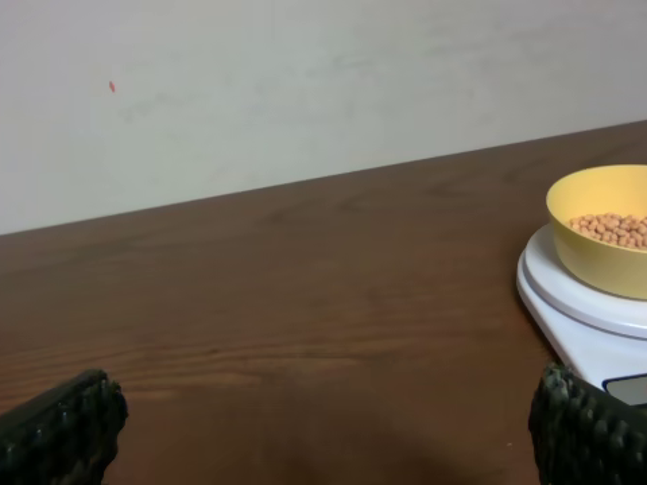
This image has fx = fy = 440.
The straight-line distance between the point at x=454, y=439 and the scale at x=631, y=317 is 5.2 inches.
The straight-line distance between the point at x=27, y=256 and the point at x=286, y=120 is 14.1 inches.
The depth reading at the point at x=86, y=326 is 15.6 inches.
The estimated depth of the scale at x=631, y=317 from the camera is 10.4 inches.
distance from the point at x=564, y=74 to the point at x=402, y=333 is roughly 18.1 inches
